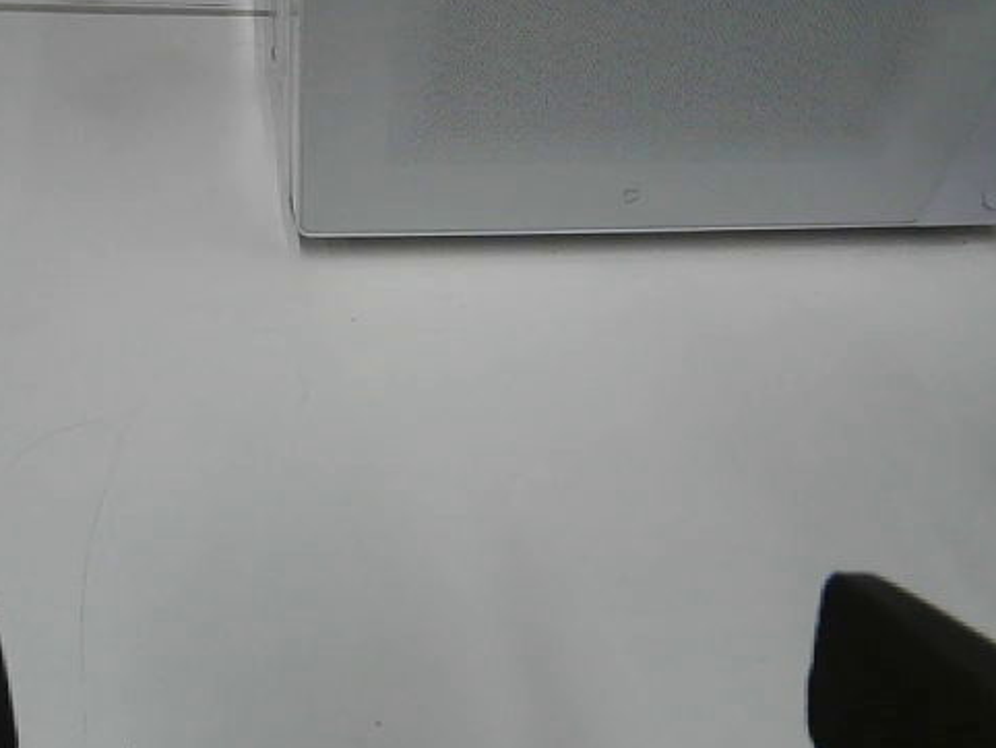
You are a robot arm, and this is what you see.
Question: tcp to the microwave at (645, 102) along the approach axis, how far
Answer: Looks like 0.413 metres.

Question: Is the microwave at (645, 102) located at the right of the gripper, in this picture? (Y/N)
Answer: Y

